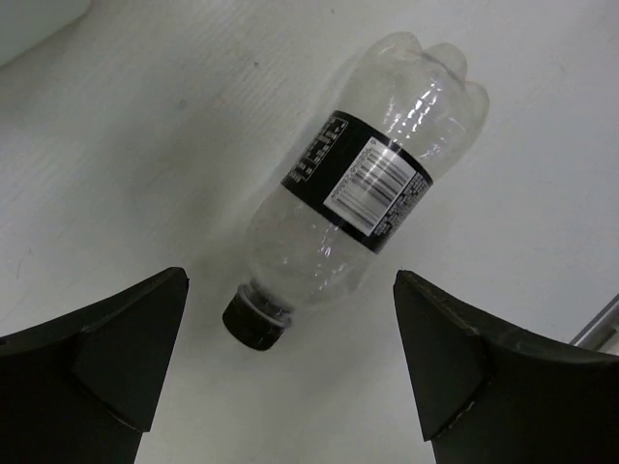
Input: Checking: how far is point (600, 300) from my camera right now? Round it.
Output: 27 centimeters
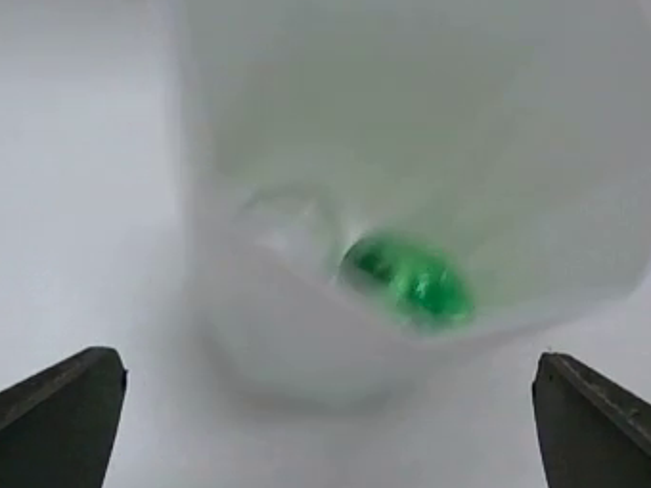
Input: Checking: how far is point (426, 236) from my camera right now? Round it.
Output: 54 centimeters
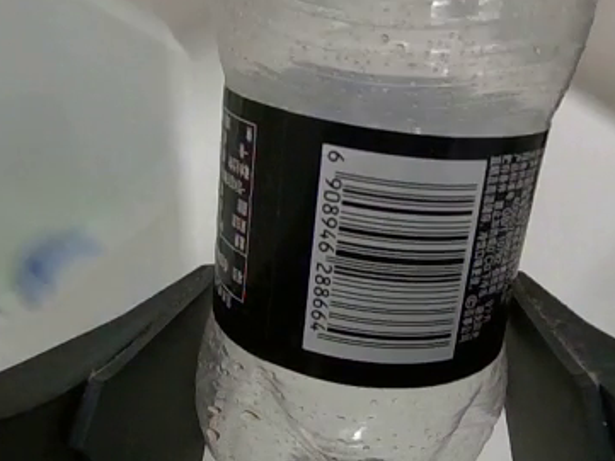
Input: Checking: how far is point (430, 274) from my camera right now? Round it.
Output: 10 centimeters
